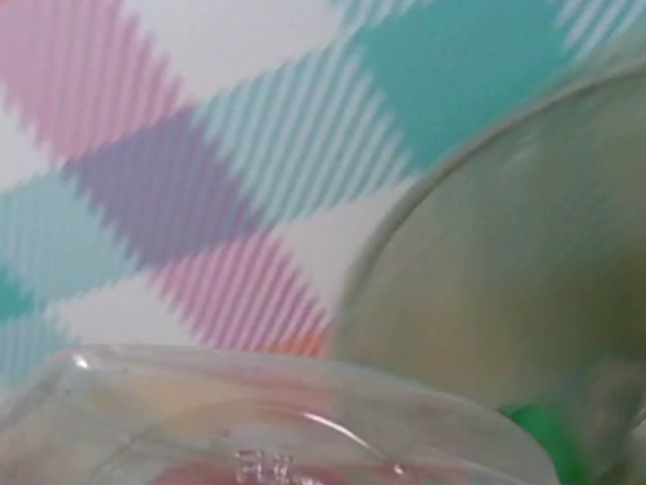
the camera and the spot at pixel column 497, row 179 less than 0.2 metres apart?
No
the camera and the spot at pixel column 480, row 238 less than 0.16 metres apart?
No
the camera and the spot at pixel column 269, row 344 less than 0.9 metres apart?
Yes
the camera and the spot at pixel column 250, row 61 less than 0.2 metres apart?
No
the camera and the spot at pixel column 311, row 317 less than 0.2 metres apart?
No
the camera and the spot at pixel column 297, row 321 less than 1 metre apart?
Yes
